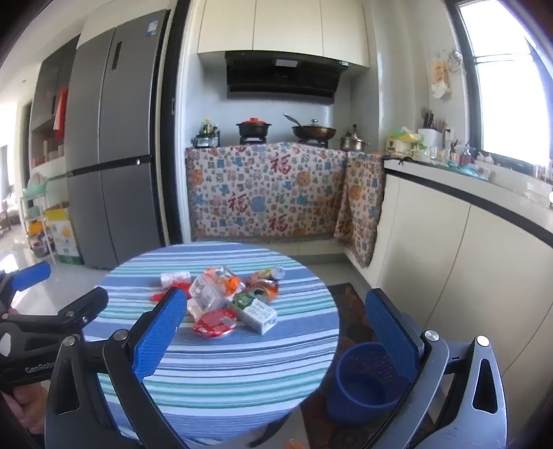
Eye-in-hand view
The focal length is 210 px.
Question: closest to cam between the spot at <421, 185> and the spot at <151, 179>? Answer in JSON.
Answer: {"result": "spot at <421, 185>"}

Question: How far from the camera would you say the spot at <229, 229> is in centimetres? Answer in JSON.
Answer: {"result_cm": 128.6}

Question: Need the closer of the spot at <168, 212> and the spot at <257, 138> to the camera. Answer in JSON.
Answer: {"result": "spot at <168, 212>"}

